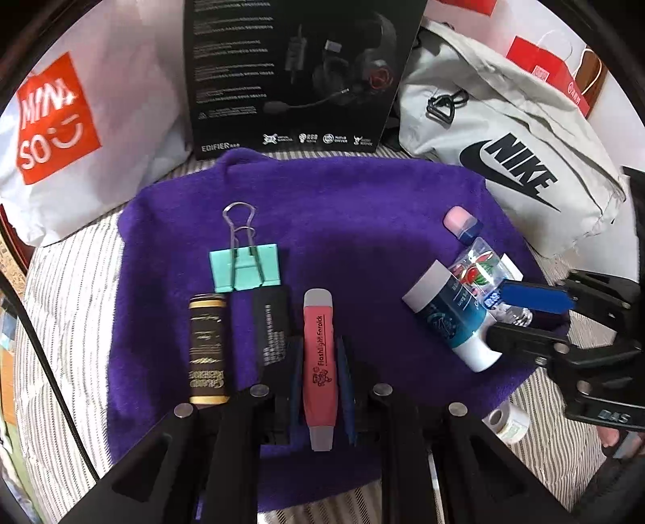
ok so the teal binder clip near x=244, y=265 and the surface at x=128, y=401, which one is further away from the camera in this shot the teal binder clip near x=244, y=265
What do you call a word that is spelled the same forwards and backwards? A palindrome
How far does the black headset box near x=298, y=72 lie from the point of view of this shot? 162 mm
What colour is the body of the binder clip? Mint green or turquoise
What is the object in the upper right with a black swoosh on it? It is a white Nike drawstring bag.
Tell me which of the purple towel near x=363, y=210 and the point near x=319, y=362 is more distant from the lens. the purple towel
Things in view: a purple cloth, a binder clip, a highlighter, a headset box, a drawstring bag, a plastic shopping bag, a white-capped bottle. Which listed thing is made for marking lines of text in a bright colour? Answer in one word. Highlighter
Looking at this photo, what's the depth of the small tape roll near x=508, y=423? 119 mm
